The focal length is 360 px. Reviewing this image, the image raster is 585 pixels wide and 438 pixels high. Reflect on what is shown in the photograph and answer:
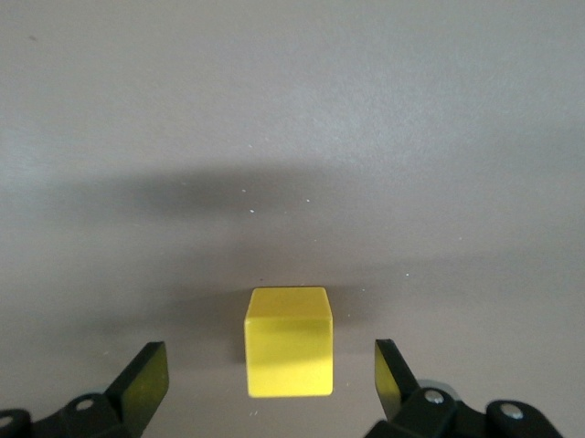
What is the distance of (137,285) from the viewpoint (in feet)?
0.81

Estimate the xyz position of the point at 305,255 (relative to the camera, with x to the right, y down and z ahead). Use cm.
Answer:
(0.7, 2.4, 24.3)

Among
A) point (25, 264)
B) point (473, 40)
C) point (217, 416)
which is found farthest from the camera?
point (217, 416)

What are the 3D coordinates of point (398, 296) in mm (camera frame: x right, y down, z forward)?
(73, 54, 249)

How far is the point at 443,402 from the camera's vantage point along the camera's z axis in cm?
10.1

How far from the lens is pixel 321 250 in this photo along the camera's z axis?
24.3 centimetres

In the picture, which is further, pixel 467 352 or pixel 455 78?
pixel 467 352

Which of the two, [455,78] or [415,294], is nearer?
[455,78]

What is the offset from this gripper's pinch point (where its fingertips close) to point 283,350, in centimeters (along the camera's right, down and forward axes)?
(0.4, 1.6, 4.1)

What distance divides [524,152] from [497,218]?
0.05 meters

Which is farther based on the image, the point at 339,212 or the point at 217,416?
the point at 217,416

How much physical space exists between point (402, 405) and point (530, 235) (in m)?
0.20

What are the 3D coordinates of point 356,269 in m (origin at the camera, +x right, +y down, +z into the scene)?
(0.043, 0.034, 0.245)

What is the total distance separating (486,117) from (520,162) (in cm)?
3.9

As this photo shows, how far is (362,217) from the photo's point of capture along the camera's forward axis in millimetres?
239

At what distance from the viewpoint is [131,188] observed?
0.766ft

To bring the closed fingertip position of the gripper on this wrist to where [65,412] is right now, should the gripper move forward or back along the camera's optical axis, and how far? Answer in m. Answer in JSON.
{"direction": "back", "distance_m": 0.063}

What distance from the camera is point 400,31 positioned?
218 mm

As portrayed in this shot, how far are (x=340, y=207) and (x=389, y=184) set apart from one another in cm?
3.6

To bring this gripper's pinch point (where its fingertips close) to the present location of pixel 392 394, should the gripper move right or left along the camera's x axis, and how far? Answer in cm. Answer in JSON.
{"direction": "right", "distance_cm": 4.5}

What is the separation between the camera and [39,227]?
0.24m

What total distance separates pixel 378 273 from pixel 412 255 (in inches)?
1.03

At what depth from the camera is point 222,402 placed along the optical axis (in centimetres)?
26.3

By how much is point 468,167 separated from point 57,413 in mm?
244

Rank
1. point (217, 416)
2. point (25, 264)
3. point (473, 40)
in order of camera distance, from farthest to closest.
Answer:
point (217, 416) > point (25, 264) > point (473, 40)

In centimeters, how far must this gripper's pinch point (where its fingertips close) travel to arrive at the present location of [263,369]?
5.1

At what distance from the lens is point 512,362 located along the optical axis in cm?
26.0
